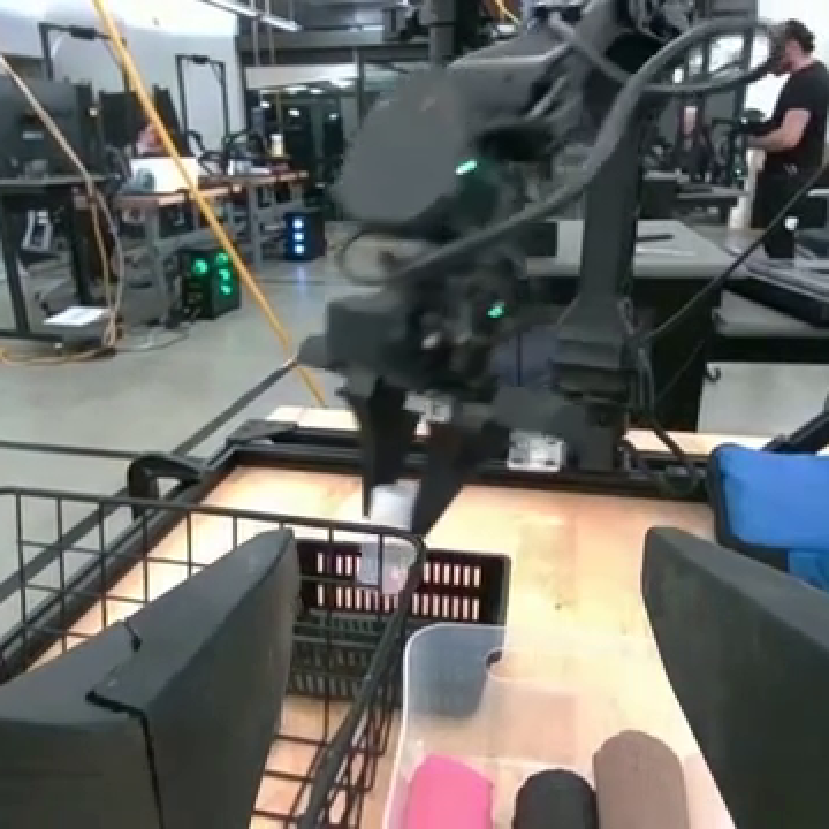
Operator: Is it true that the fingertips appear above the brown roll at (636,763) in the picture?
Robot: Yes.
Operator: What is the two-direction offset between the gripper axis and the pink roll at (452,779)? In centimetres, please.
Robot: The sideways and vertical offset from the gripper's axis to the pink roll at (452,779) is 1.1 cm to the right and 20.9 cm down.
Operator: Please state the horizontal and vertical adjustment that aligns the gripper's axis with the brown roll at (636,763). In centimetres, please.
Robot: Move 9.3 cm to the right and 20.1 cm down.
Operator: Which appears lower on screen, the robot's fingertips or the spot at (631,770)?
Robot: In the image, the spot at (631,770) appears lower than the robot's fingertips.
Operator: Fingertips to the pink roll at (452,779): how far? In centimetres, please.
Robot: Close to 26.4 cm.
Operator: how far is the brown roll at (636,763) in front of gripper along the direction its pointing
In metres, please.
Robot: About 0.163 m, forward only.
